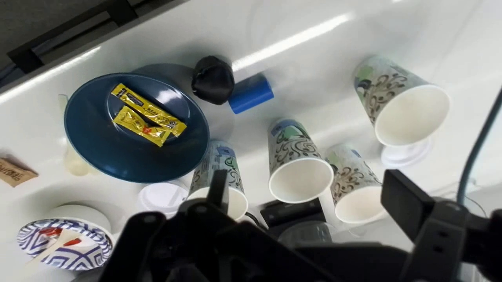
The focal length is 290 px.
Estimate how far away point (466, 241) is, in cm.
11.2
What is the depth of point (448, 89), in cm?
44.5
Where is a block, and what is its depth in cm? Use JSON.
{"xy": [251, 94], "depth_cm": 39.1}
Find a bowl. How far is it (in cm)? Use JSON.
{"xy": [88, 145], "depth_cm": 38.7}
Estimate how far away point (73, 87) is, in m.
0.389
